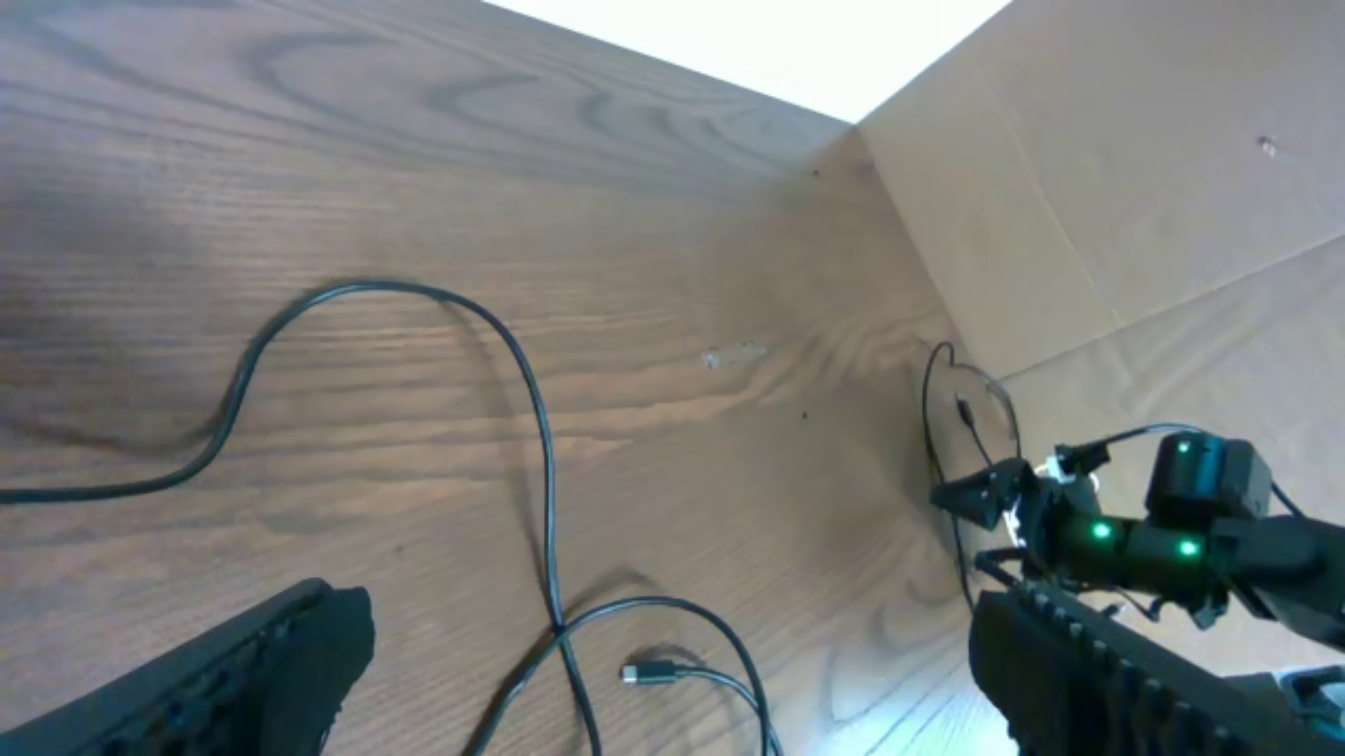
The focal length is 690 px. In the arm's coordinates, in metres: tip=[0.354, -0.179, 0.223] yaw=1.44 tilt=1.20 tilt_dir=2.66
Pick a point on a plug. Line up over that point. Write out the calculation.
Plug: at (637, 675)
Going straight down, the gripper lands: below the image
Offset right in the image ≈ 0.176 m
Offset up in the image ≈ 0.051 m
Image right, in the arm's axes = (cos(yaw), sin(yaw)) = (cos(1.44), sin(1.44)) = (0.130, 0.991)
Image up, in the arm's axes = (-sin(yaw), cos(yaw)) = (-0.991, 0.130)
Move = offset right × image right + offset up × image up = 0.176 × (0.130, 0.991) + 0.051 × (-0.991, 0.130) = (-0.028, 0.181) m
Goal = tip + move = (0.354, -0.179) + (-0.028, 0.181) = (0.326, 0.002) m
Distance to move = √((-0.028)² + 0.181²) = 0.183 m
Lined up before moving (within 0.02 m)? 0.183 ≥ 0.02, so no
